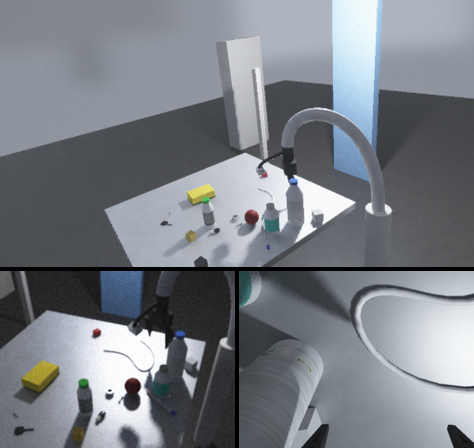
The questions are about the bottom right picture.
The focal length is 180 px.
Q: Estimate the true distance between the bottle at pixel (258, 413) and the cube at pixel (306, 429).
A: Around 10.9 cm
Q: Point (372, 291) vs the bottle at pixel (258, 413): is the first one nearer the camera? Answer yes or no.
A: No
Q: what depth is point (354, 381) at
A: Around 22.1 cm
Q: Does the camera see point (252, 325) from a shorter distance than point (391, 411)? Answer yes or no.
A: Yes
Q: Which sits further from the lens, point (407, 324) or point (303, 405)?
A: Point (407, 324)
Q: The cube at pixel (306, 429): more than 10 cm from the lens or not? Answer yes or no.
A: Yes
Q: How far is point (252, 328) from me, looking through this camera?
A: Around 19.6 cm
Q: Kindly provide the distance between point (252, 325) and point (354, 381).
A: Around 12.5 cm
